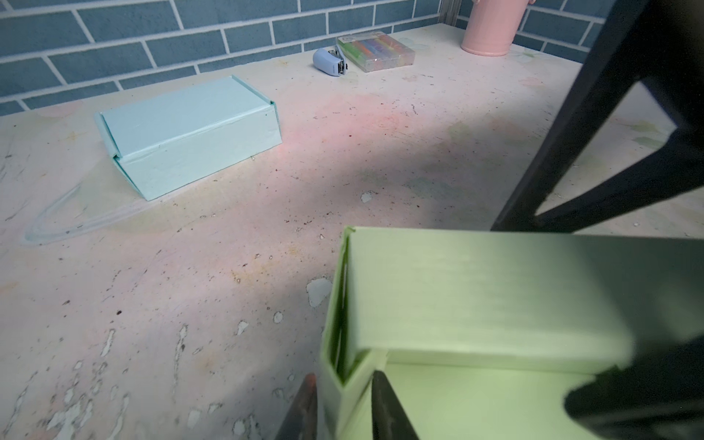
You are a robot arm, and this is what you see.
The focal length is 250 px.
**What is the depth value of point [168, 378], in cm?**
15 centimeters

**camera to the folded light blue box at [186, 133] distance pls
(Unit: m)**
0.23 meters

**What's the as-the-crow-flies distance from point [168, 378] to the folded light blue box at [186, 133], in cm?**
19 centimeters

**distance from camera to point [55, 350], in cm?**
16 centimeters

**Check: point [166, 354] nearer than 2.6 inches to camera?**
no

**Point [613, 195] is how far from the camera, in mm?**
89 millimeters

